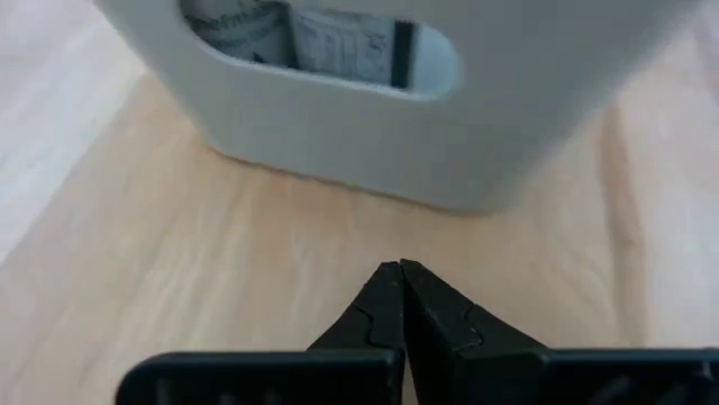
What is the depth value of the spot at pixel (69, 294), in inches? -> around 4.1 inches
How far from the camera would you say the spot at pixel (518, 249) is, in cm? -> around 11.0 centimetres
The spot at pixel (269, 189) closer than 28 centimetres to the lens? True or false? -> true
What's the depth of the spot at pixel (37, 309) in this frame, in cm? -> around 10.3 centimetres
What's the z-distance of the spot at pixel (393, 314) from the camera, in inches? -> around 2.8 inches
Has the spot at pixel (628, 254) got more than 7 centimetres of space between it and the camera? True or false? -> true
